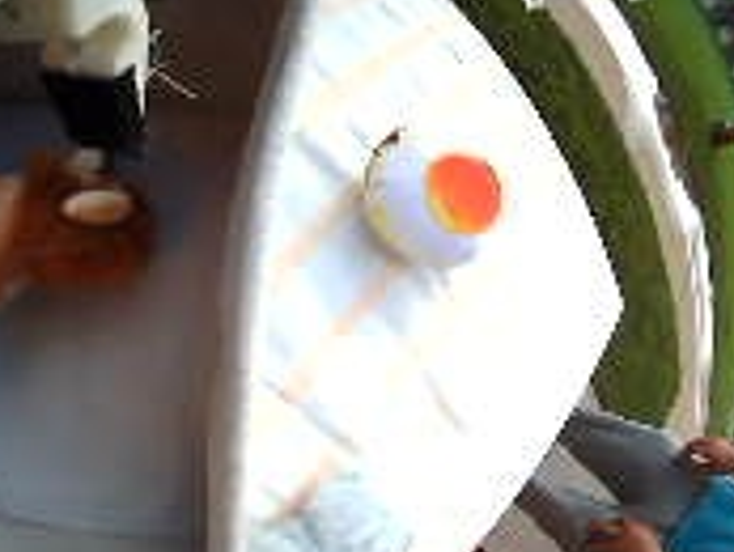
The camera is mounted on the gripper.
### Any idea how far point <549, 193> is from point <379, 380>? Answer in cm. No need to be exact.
about 29 cm

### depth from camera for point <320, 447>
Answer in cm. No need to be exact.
about 23 cm

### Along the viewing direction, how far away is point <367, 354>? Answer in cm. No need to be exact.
about 25 cm

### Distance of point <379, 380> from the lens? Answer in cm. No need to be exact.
about 25 cm

